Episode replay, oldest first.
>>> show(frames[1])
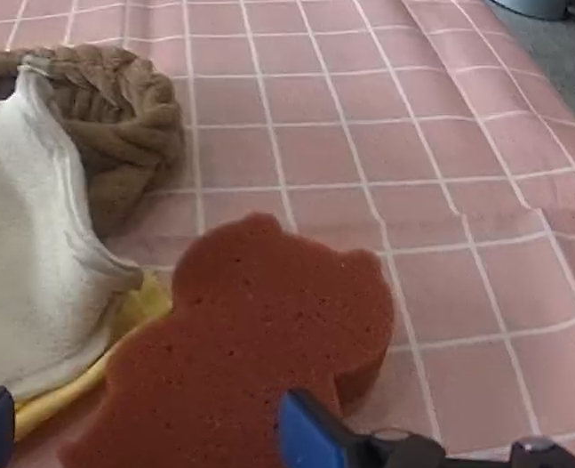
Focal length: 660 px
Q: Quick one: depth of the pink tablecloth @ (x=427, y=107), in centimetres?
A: 34.6 centimeters
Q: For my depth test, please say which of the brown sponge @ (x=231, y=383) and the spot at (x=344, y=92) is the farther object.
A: the spot at (x=344, y=92)
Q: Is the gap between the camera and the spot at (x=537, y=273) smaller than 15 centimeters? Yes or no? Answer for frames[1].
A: no
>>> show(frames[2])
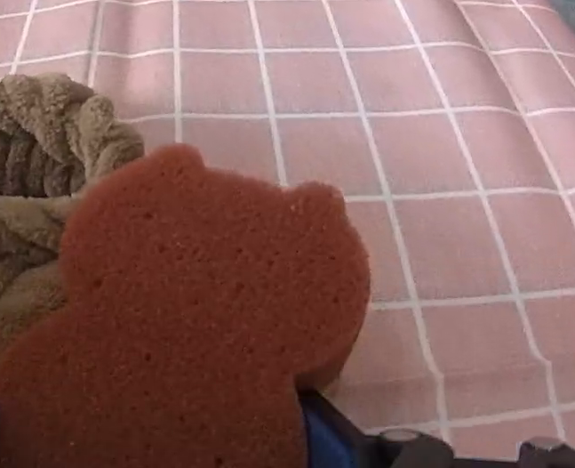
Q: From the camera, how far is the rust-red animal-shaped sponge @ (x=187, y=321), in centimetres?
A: 12.6 centimeters
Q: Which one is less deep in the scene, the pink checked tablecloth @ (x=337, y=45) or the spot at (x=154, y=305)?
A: the spot at (x=154, y=305)
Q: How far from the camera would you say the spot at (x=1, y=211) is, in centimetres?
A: 16.6 centimeters
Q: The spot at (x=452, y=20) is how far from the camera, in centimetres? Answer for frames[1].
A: 41.7 centimeters
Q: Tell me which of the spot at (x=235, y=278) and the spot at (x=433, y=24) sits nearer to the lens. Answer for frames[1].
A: the spot at (x=235, y=278)
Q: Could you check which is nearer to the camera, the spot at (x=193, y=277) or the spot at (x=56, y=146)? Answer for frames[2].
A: the spot at (x=193, y=277)
